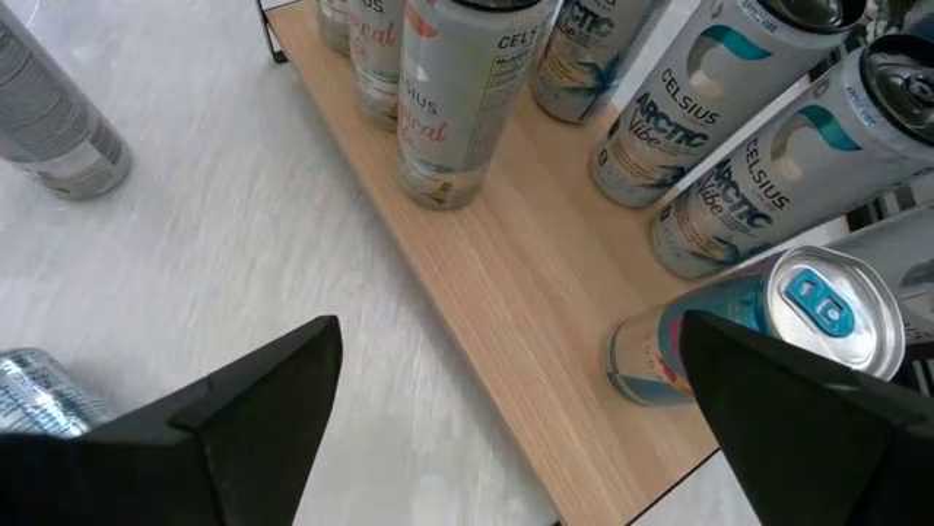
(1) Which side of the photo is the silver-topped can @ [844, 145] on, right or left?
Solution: Right
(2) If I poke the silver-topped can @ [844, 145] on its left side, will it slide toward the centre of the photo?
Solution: No
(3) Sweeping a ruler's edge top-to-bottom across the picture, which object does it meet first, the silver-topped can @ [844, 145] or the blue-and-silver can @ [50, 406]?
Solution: The silver-topped can
